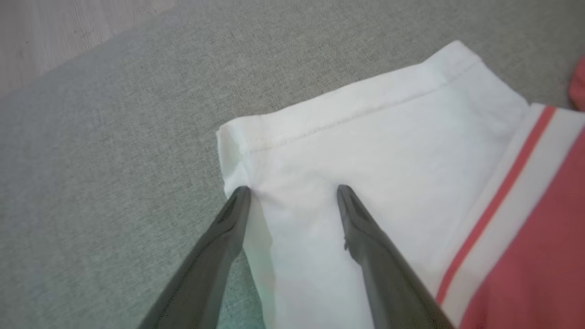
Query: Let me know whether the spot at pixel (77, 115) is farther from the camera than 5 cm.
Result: yes
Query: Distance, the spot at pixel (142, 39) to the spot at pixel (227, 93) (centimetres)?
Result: 6.8 cm
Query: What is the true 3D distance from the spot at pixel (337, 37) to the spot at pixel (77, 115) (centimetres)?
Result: 15.6 cm
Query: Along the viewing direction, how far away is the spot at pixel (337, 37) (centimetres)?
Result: 12.7 cm
